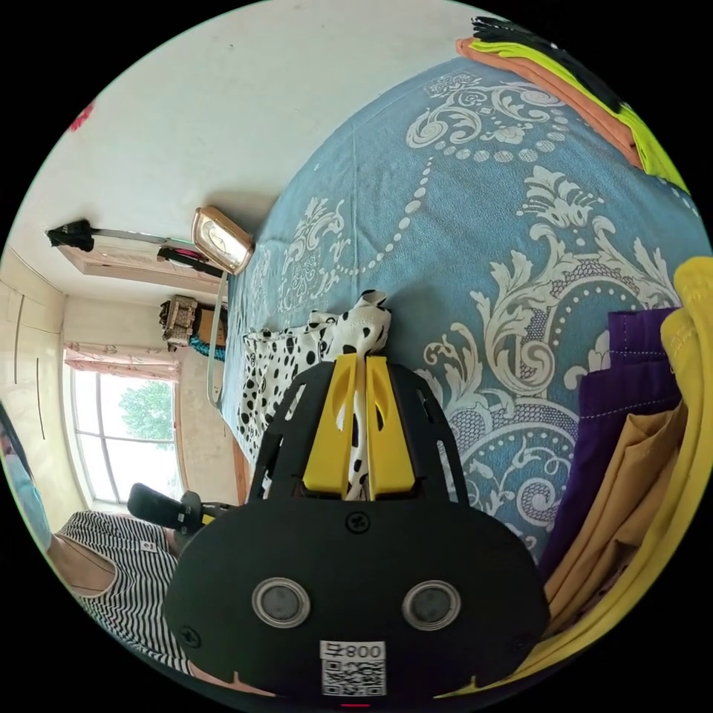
The surface at (191, 455) sits 2225 millimetres from the camera.
The segment joining the surface at (482, 396) and the surface at (312, 316) has a length of 201 millimetres.
From the camera's viewpoint, the closer of the surface at (274, 256) and the surface at (482, 396) is the surface at (482, 396).
